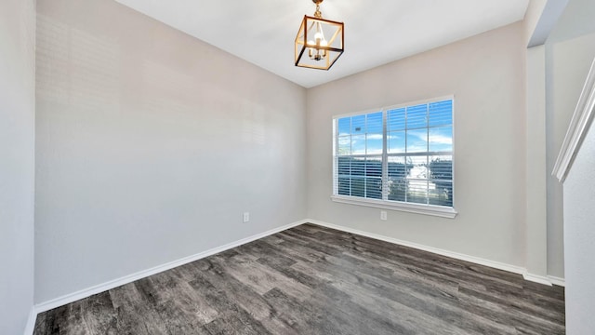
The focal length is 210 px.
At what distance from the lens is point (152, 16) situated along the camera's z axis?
2.17 m

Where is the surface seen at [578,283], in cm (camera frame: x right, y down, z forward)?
(130, 53, 97)

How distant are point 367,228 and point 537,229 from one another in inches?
71.8

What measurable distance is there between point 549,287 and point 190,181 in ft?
12.4

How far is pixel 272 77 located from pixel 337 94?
1.15 metres

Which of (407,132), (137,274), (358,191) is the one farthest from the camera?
(358,191)

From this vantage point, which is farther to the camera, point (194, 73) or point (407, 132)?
point (407, 132)

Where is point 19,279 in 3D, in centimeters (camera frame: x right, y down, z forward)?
(-167, 67, 127)

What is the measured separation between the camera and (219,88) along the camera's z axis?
2.78m

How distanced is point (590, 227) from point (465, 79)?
2293 mm

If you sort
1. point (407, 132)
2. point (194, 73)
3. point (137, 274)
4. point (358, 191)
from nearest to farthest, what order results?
point (137, 274)
point (194, 73)
point (407, 132)
point (358, 191)

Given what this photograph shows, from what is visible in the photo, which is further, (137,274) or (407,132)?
(407,132)

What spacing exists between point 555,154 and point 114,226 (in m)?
4.22

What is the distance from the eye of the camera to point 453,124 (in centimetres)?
261

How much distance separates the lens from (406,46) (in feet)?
8.77

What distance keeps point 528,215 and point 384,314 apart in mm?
1814

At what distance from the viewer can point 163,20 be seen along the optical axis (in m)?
2.24

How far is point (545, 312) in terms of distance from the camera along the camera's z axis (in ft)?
5.38

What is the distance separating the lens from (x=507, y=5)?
6.50 feet

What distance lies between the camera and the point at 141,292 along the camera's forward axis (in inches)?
75.2

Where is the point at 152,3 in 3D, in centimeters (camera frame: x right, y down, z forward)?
(-137, -156, 200)

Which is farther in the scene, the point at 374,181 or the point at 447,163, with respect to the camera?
the point at 374,181

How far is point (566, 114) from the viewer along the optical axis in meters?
1.98
